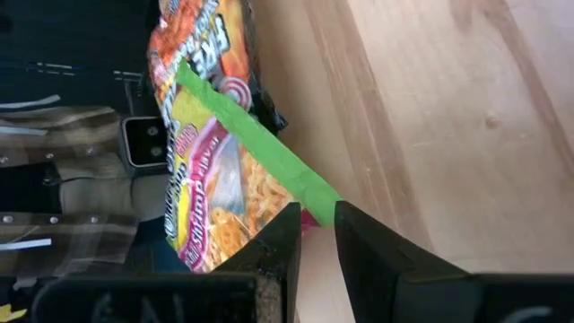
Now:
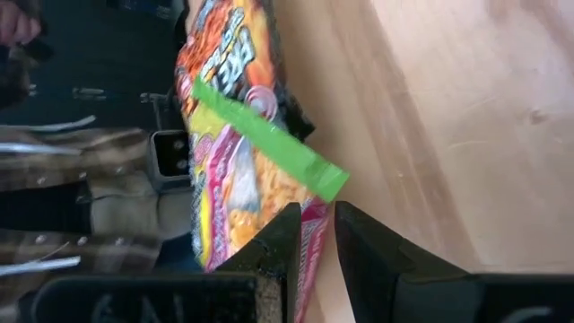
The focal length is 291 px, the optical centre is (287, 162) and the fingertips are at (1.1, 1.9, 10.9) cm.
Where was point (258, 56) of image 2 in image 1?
[233, 46]
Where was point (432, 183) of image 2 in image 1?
[397, 180]
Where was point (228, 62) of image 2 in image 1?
[202, 50]
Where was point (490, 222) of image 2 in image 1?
[447, 218]
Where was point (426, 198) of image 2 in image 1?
[391, 193]
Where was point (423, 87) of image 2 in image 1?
[392, 86]
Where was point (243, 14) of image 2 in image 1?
[217, 2]
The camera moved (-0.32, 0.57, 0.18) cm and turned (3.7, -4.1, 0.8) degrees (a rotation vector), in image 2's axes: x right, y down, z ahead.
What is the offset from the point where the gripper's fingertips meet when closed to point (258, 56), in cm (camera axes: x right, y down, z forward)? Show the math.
Match in image 1: (233, 46)
Lens distortion: small
With the camera's turn undone = (233, 46) rotated by (-3.7, 4.1, -0.8) degrees = (254, 69)
Disparity in y = 69 − 56 = 13 px
Pixels from centre = 69 − 162 = -93 px
Depth = (focal length × move down − pixels from centre × move ahead) ÷ disparity = (291 × 0.57 − (-93) × 0.18) ÷ 13 = (165.87 − (-16.74)) ÷ 13 = 182.61 ÷ 13 = 14.0 cm
Right of the camera = (x − centre x) × depth ÷ focal length = (258 − 287) × 14.0 ÷ 291 = -1.4 cm
Down from the camera = (y − centre y) × depth ÷ focal length = (56 − 162) × 14.0 ÷ 291 = -5.1 cm
From the fingertips = (right, down, depth) − fingertips = (-1.4, -5.1, 14.0) − (1.1, 1.9, 10.9) = (-2.5, -7.0, 3.1) cm
Would the fingertips close on that exact spot? no
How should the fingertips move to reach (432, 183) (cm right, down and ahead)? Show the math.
Match in image 1: (397, 180)
Lens distortion: small
With the camera's turn undone = (397, 180) rotated by (-3.7, 4.1, -0.8) degrees = (423, 198)
Disparity in y = 198 − 183 = 15 px
Pixels from centre = 198 − 162 = 36 px
Depth = (focal length × move down − pixels from centre × move ahead) ÷ disparity = (291 × 0.57 − 36 × 0.18) ÷ 15 = (165.87 − 6.48) ÷ 15 = 159.39 ÷ 15 = 10.6 cm
Right of the camera = (x − centre x) × depth ÷ focal length = (432 − 287) × 10.6 ÷ 291 = 5.3 cm
Down from the camera = (y − centre y) × depth ÷ focal length = (183 − 162) × 10.6 ÷ 291 = 0.8 cm
From the fingertips = (right, down, depth) − fingertips = (5.3, 0.8, 10.6) − (1.1, 1.9, 10.9) = (4.2, -1.1, -0.3) cm
Would the fingertips close on that exact spot? maybe
